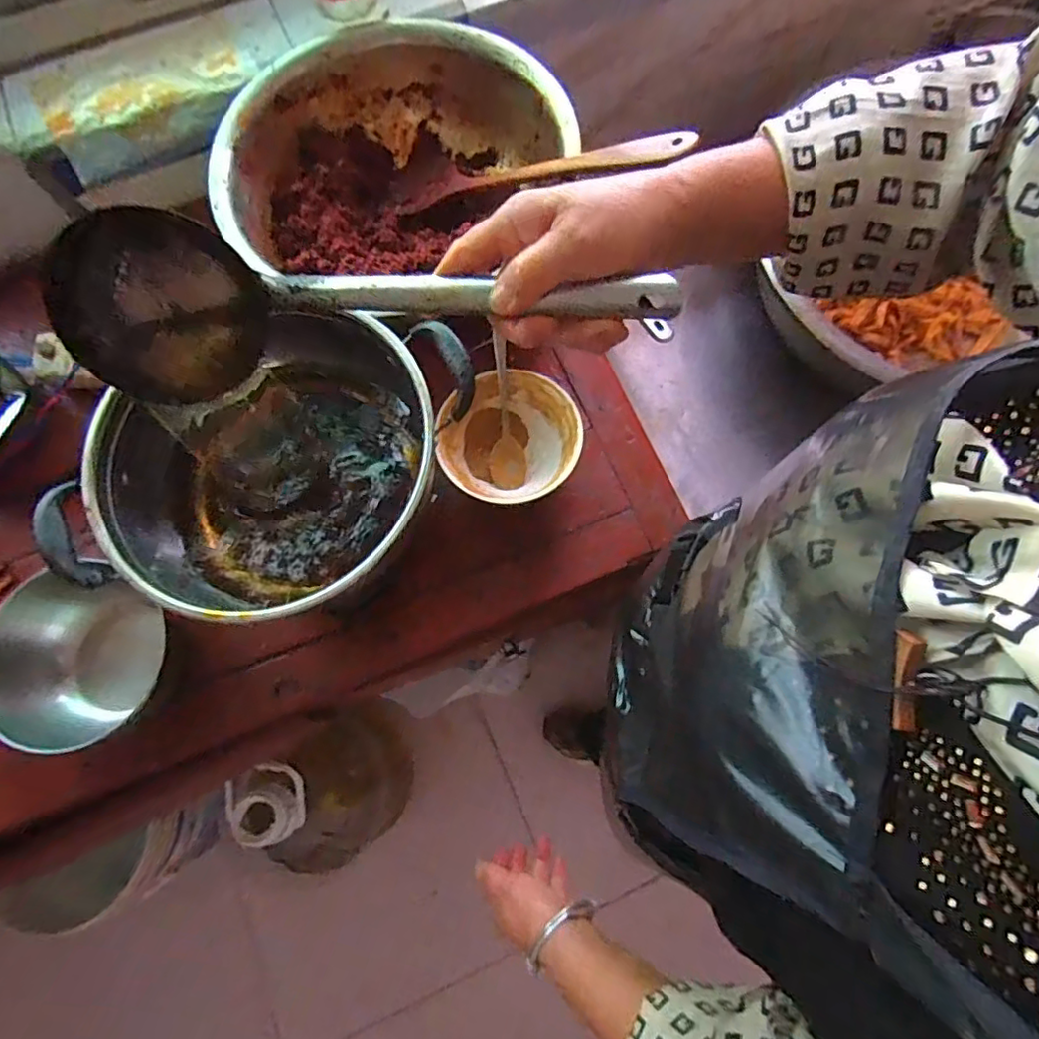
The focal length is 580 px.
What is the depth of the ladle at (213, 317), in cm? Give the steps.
Endpoints: (60, 232), (678, 314)
True span ~ 37.7 cm
Span in pixels = sqrt((678 - 60)**2 + (314 - 232)**2) = 623 px
Depth = focal length * true span / span in pixels = 580 * 37.7 / 623 = 35.1 cm
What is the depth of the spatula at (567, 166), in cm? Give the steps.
Endpoints: (395, 193), (696, 132)
True span ~ 30.2 cm
Span in pixels = sqrt((696 - 395)**2 + (193 - 132)**2) = 307 px
Depth = focal length * true span / span in pixels = 580 * 30.2 / 307 = 57.1 cm
